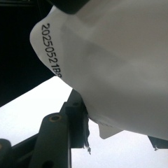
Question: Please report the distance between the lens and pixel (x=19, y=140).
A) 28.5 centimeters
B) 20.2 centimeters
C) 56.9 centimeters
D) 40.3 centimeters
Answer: A)

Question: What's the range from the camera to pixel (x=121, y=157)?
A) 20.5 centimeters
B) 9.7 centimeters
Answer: A)

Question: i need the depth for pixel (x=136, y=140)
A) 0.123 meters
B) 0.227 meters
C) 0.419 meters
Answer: B)

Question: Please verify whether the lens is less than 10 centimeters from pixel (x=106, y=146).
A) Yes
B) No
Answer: B)

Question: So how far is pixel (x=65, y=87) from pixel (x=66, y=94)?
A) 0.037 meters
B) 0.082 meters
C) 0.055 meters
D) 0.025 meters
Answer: C)

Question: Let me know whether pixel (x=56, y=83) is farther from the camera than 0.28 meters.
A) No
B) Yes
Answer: B)

